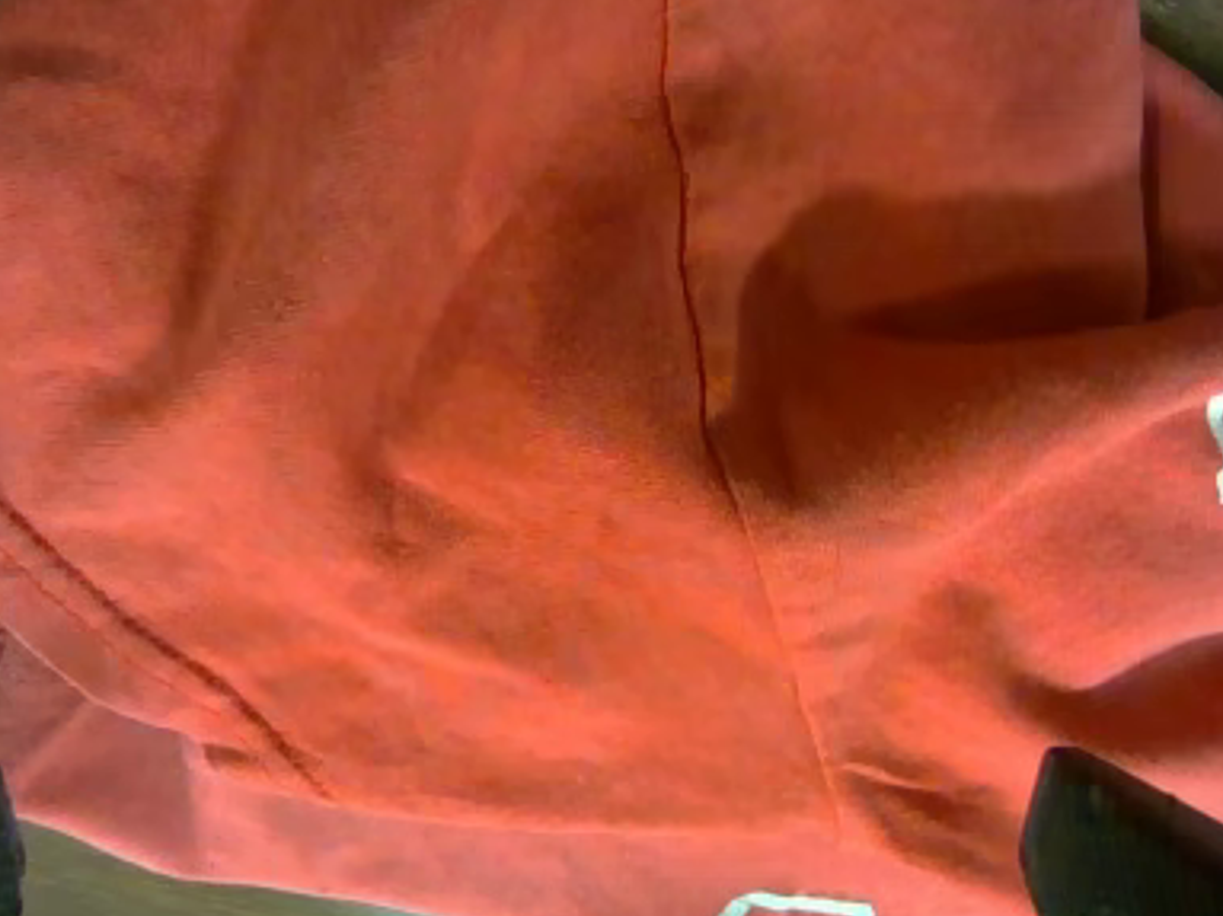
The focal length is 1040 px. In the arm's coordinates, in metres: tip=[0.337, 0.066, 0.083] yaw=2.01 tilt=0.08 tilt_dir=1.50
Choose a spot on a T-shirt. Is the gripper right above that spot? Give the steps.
T-shirt: pixel (608, 390)
Where the gripper would land: (495, 449)
Error right in the image ≈ 0.017 m
Error up in the image ≈ 0.010 m
Image right, in the arm's axes = (cos(yaw), sin(yaw)) = (cos(2.01), sin(2.01)) = (-0.425, 0.905)
Image up, in the arm's axes = (-sin(yaw), cos(yaw)) = (-0.905, -0.425)
Move = error right × image right + error up × image up = 0.017 × (-0.425, 0.905) + 0.010 × (-0.905, -0.425) = (-0.016, 0.011) m
Goal = tip + move = (0.337, 0.066) + (-0.016, 0.011) = (0.321, 0.077) m
Length of the move = √((-0.016)² + 0.011²) = 0.019 m
Lined up (within 0.02 m)? 0.019 < 0.02, so yes
